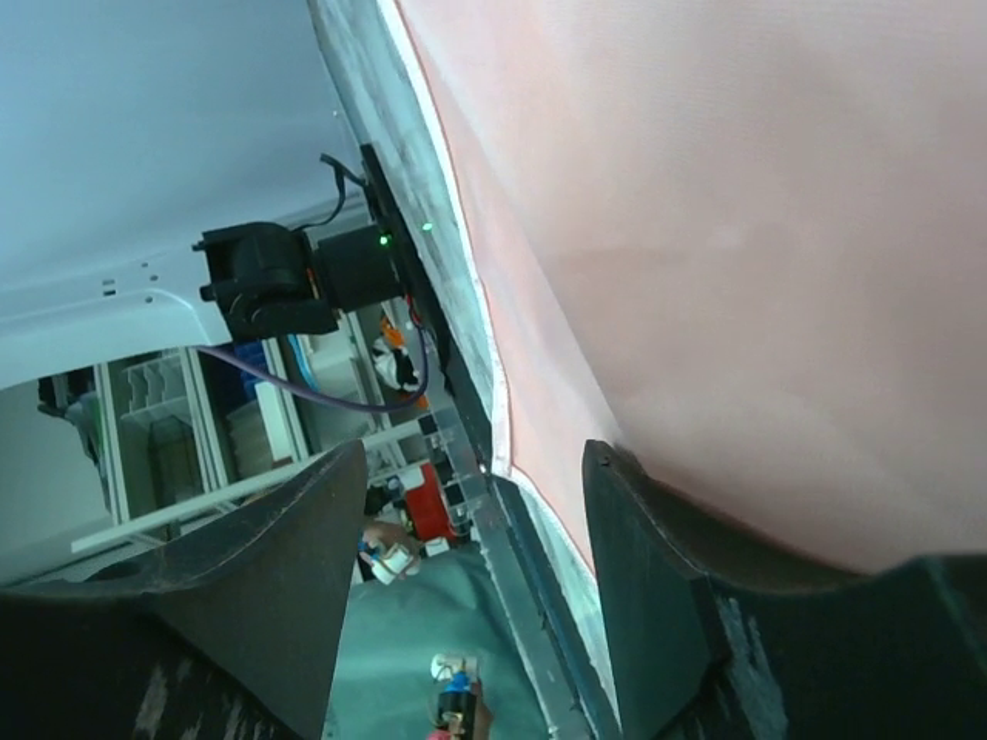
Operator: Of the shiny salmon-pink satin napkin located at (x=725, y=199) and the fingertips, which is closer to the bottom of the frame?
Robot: the fingertips
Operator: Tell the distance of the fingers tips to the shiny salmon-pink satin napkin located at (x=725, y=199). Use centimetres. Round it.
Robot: 9 cm
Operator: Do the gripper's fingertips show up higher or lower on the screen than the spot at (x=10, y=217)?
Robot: lower
